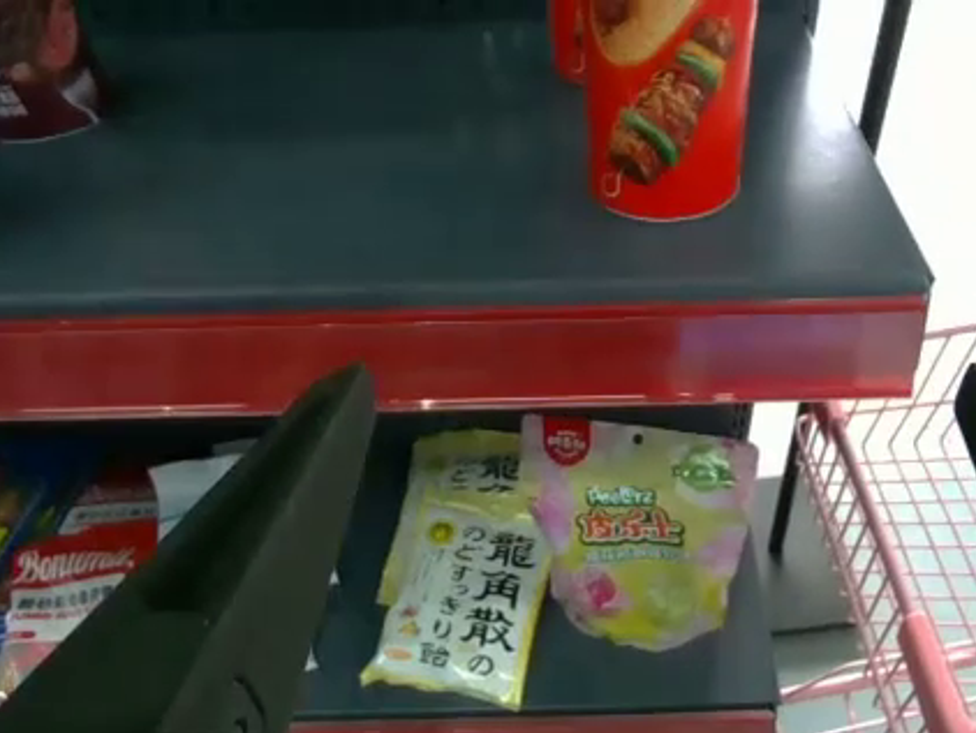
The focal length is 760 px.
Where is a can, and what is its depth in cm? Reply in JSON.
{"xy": [669, 47], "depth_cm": 26.6}
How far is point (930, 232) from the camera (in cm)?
207.1
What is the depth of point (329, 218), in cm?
32.9
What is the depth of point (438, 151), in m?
0.372
